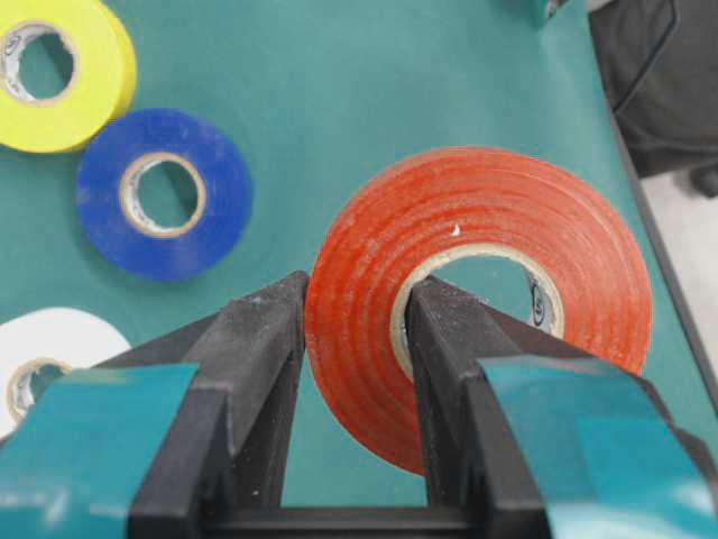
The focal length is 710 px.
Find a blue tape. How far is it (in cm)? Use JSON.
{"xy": [153, 129], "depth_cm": 31.1}
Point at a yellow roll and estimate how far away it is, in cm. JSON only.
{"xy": [58, 124], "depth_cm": 31.0}
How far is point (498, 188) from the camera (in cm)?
13.3
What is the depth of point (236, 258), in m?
0.34
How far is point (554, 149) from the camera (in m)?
0.33
